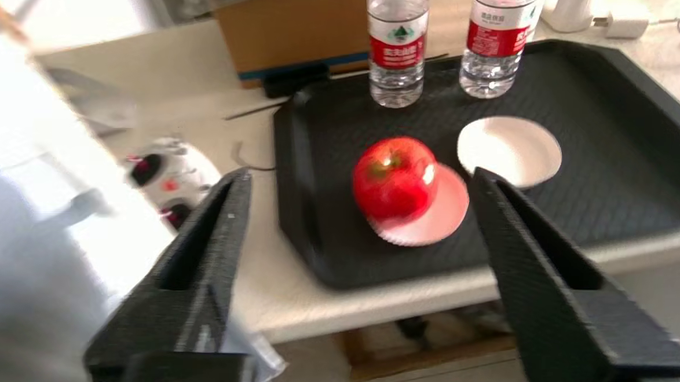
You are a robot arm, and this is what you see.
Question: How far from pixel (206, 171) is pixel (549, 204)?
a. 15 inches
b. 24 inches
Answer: a.

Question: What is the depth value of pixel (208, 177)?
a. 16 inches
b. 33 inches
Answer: a.

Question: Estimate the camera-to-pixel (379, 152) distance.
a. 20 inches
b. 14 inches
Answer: b.

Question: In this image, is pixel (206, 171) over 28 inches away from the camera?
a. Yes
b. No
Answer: b.

